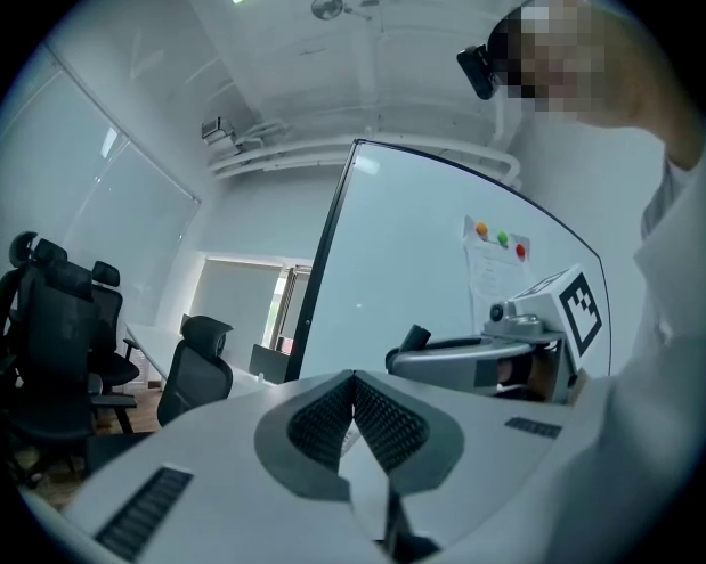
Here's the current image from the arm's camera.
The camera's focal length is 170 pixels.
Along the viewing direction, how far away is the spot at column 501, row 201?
Around 13.2 in.
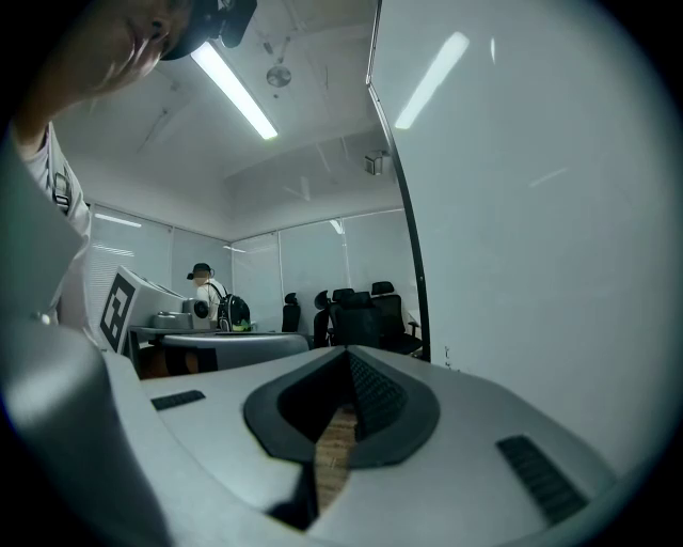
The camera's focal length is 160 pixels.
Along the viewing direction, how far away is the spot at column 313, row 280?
Around 97.7 in.
